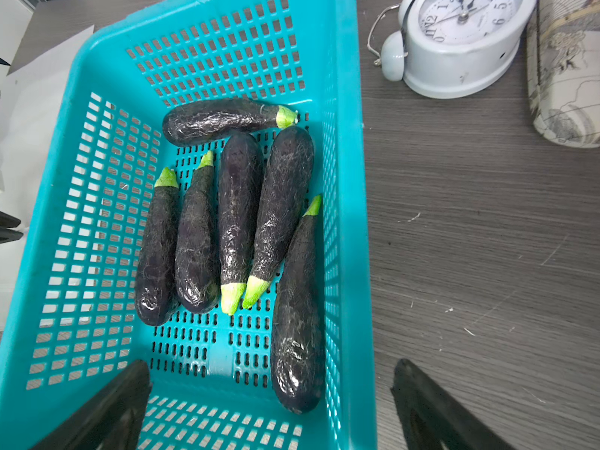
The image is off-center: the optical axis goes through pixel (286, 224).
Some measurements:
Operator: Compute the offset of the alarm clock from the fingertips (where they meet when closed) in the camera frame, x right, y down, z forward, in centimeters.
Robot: (13.8, -17.4, 9.0)
